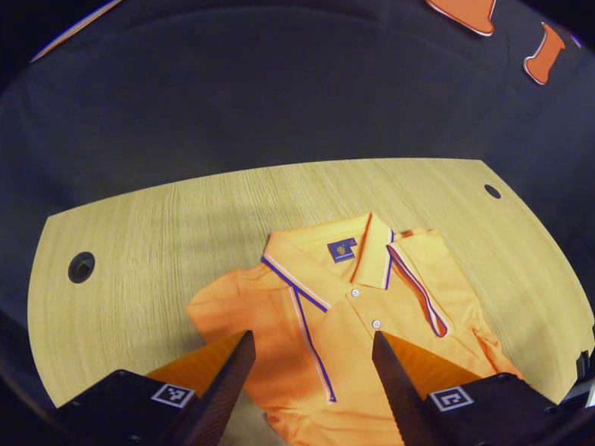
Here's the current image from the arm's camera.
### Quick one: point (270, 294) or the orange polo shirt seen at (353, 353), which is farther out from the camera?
point (270, 294)

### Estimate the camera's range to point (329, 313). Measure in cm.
about 24.8cm

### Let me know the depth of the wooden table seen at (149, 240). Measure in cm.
about 29.8cm

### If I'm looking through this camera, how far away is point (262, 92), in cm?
about 27.3cm

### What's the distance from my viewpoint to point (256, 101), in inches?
about 11.1in

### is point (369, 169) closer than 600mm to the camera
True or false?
true

